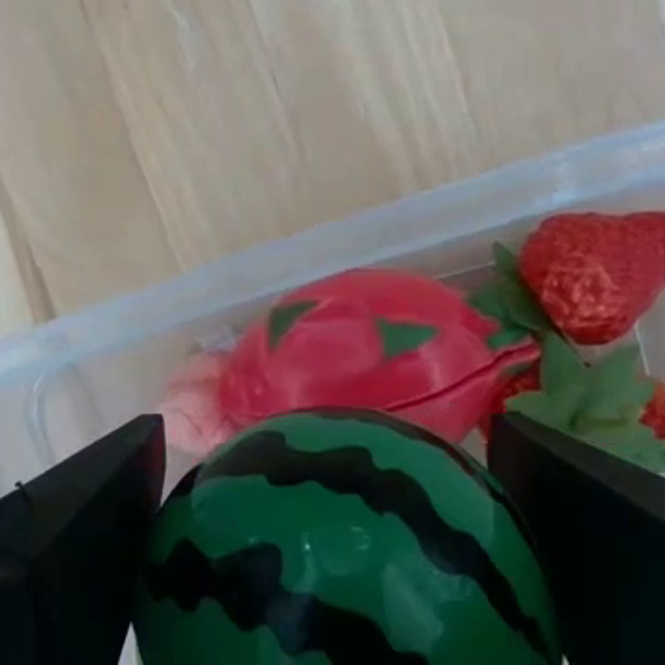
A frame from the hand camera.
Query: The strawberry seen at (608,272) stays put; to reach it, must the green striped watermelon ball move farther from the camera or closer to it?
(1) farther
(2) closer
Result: 1
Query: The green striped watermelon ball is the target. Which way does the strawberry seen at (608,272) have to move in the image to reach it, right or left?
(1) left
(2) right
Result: 1
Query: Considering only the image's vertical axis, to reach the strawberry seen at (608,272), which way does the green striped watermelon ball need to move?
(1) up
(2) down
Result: 1
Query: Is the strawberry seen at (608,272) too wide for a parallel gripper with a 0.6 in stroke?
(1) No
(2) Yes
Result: 2
